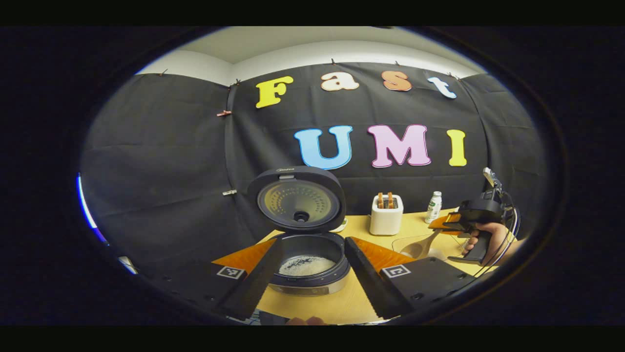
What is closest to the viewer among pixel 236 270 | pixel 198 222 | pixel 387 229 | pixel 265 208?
pixel 236 270

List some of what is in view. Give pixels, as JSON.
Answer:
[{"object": "rice cooker", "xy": [307, 274]}]

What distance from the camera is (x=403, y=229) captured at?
631 mm

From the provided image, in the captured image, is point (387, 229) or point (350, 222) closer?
point (387, 229)

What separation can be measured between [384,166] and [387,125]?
0.913ft

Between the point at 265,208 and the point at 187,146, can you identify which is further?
the point at 187,146

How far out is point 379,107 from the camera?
0.770m

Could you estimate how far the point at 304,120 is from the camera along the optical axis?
889 millimetres

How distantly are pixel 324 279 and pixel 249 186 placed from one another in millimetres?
286

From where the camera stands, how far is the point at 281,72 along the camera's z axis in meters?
0.851

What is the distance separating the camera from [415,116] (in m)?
0.729

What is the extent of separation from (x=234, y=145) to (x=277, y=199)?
0.816 m

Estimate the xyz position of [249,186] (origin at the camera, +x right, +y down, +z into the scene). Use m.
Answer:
(-0.146, 0.019, 0.341)

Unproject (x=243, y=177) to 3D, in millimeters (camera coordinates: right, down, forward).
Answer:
(-488, -14, 1020)

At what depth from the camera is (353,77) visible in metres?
0.767

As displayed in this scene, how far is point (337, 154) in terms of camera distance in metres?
0.889

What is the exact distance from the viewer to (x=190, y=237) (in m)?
0.690

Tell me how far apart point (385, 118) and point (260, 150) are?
31.82 inches
